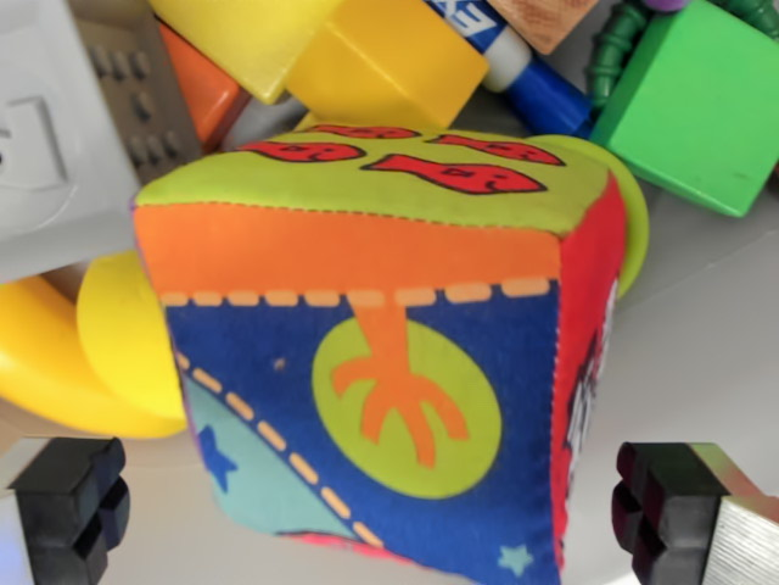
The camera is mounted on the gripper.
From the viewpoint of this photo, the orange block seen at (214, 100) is 175 mm away.
